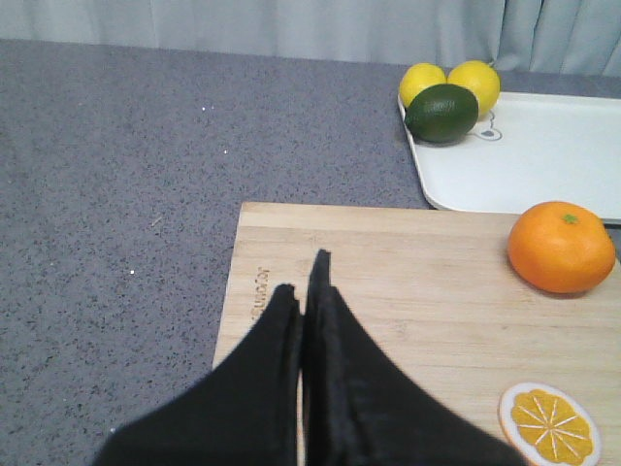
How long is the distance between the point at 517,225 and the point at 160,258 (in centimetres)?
29.6

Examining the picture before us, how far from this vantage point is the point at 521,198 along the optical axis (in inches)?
19.51

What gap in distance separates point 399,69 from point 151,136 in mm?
394

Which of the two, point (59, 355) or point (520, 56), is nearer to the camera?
point (59, 355)

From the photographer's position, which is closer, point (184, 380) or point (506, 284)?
point (184, 380)

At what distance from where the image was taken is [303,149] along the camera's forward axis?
547 millimetres

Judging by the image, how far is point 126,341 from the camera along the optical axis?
341 mm

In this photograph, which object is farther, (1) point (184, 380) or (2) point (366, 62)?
(2) point (366, 62)

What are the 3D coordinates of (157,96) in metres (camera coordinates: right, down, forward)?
(-0.200, -0.150, 0.623)

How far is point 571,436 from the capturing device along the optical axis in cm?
28.8

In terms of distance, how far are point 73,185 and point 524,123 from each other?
54.2cm

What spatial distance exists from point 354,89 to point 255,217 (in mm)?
327

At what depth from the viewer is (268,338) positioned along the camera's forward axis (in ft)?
0.293

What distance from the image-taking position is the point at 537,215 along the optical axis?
377mm

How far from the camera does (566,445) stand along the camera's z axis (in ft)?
0.931

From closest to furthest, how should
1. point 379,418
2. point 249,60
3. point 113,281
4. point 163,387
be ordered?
point 379,418
point 163,387
point 113,281
point 249,60

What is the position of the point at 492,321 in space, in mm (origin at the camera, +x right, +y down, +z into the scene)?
(134, 82, 355)

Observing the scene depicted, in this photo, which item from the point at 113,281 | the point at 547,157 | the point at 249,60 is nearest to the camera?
the point at 113,281

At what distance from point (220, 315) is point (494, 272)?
0.224m

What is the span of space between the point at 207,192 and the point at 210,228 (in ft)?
0.179

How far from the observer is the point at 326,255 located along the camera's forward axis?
5.43 inches

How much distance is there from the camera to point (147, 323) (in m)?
0.353

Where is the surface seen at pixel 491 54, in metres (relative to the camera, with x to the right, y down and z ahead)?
(0.279, -0.243, 0.744)
